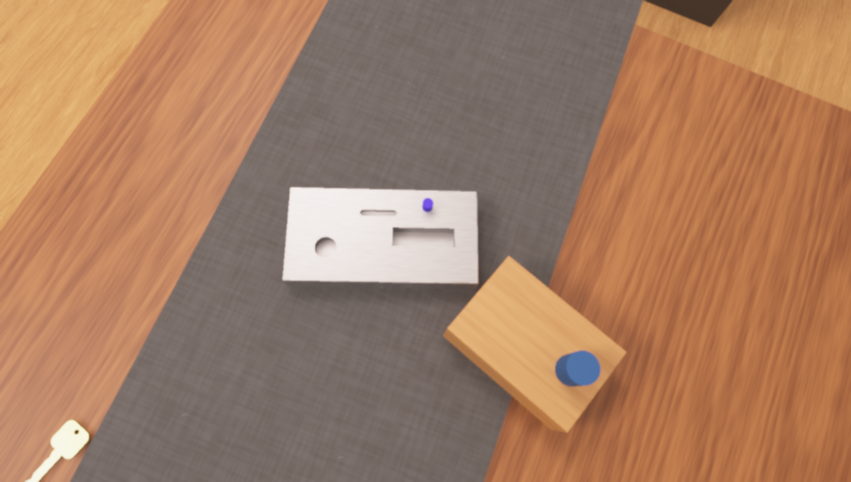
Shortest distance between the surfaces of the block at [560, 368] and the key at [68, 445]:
26 centimetres
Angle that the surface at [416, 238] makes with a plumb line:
90°
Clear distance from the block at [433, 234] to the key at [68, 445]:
17 centimetres
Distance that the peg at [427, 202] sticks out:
1 centimetre
